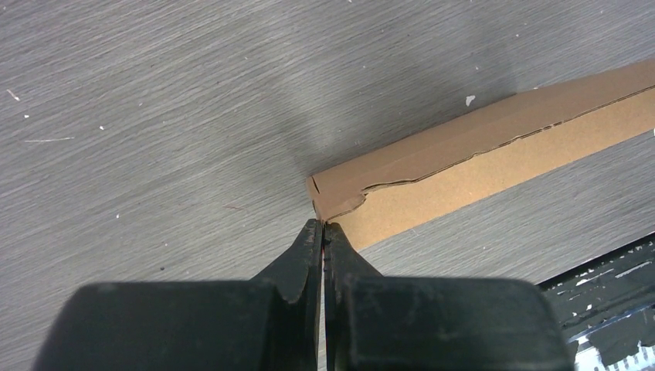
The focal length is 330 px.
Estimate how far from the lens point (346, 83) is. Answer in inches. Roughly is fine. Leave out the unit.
11
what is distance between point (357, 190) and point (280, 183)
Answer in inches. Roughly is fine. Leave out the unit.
6
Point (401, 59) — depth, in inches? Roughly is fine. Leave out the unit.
11
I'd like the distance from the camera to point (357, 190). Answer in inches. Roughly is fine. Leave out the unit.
6
